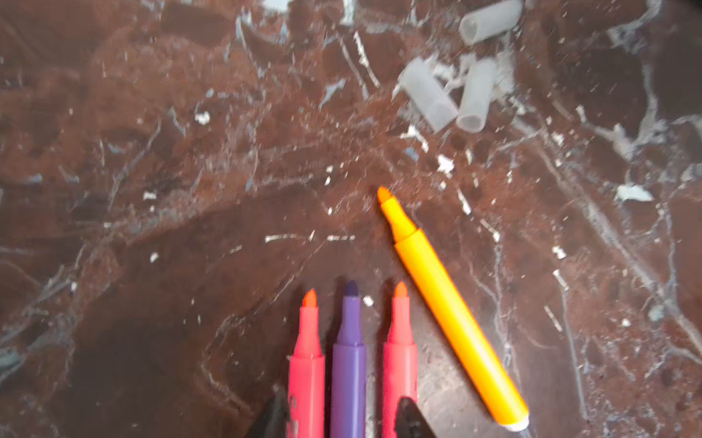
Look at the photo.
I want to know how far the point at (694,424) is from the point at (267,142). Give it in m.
0.280 m.
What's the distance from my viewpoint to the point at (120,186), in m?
0.138 m.
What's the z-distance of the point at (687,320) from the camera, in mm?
203 mm.
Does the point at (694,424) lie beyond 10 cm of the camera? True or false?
True.
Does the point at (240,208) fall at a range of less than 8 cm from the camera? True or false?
False.
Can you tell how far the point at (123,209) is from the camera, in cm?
13.7 cm.
